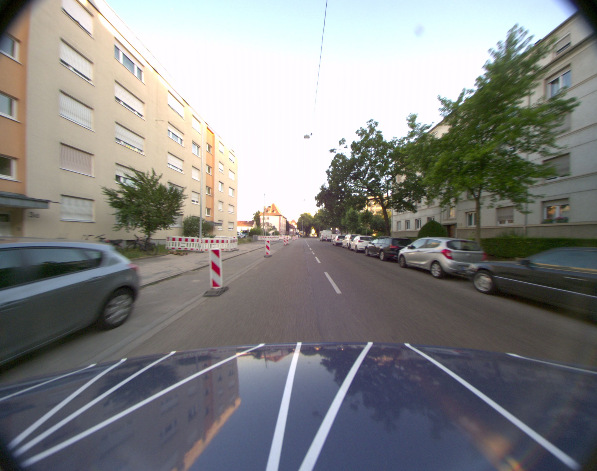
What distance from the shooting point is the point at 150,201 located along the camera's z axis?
11.5 metres

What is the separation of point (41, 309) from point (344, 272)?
831 cm

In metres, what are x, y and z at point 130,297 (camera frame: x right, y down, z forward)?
(-3.05, 1.07, 3.76)

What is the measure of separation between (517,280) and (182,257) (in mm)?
14650

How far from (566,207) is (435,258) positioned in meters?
15.8

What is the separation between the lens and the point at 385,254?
38.0 ft

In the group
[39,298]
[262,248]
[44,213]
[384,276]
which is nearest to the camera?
[39,298]

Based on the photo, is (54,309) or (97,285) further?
(97,285)

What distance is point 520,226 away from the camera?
17005 millimetres

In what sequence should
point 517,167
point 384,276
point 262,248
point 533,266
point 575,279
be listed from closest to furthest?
point 575,279 → point 533,266 → point 384,276 → point 517,167 → point 262,248

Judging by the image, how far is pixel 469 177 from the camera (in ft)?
35.0

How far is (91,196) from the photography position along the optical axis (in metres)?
12.6

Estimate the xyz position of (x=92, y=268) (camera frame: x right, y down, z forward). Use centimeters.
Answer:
(-313, 46, 317)

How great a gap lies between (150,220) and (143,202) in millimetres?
1098

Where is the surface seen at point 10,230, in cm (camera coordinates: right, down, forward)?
(-1344, -33, 975)

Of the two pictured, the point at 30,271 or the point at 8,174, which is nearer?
the point at 30,271

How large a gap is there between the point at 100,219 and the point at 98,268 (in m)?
13.6

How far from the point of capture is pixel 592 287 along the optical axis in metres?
3.42

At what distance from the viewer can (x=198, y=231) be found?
20.9 meters

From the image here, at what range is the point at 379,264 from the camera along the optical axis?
11.6m

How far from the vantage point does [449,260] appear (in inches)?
273

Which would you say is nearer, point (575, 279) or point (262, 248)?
point (575, 279)

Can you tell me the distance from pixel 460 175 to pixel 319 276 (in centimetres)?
943
